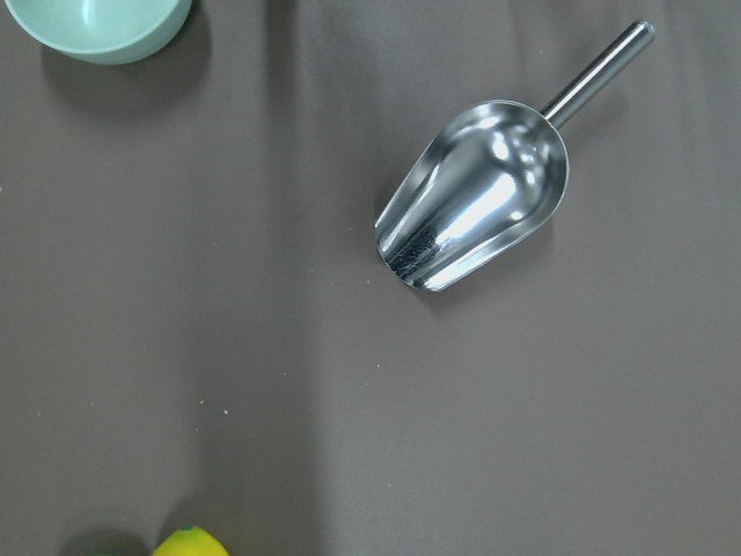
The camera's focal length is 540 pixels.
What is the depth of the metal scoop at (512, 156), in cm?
36.5
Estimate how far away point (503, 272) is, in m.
0.40
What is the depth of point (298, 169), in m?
0.41
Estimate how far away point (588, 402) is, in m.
0.39
